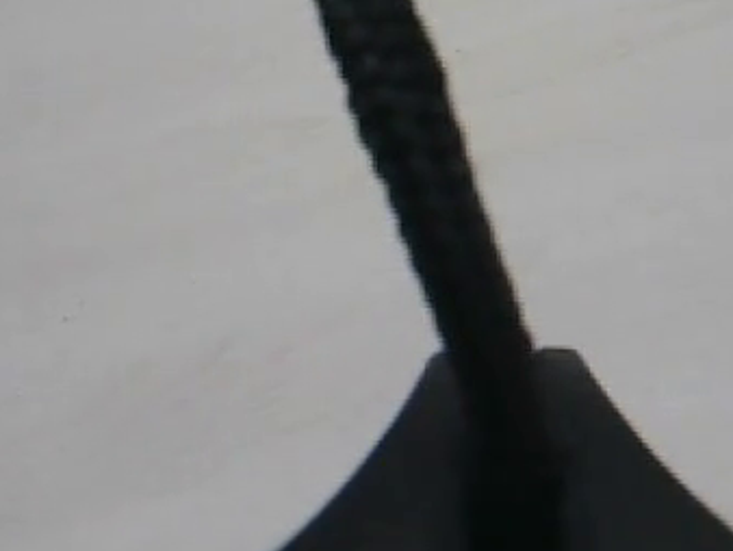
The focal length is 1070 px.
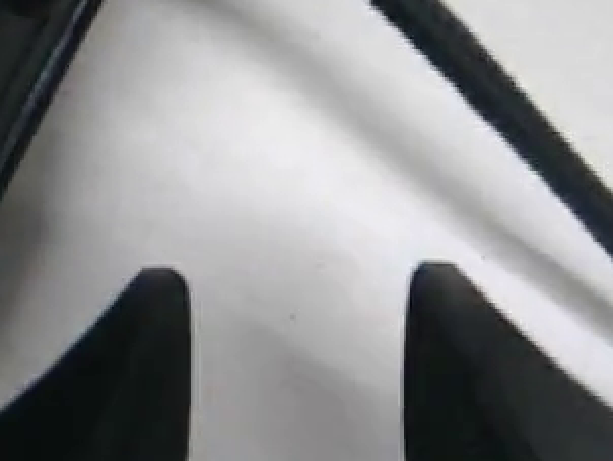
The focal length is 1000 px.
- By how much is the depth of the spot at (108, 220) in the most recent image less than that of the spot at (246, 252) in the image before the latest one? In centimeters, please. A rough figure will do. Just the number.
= 9
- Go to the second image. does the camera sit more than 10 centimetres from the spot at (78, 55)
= Yes
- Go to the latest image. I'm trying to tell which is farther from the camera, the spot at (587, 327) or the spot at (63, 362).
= spot at (587, 327)
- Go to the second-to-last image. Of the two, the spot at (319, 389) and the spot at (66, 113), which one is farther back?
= spot at (66, 113)
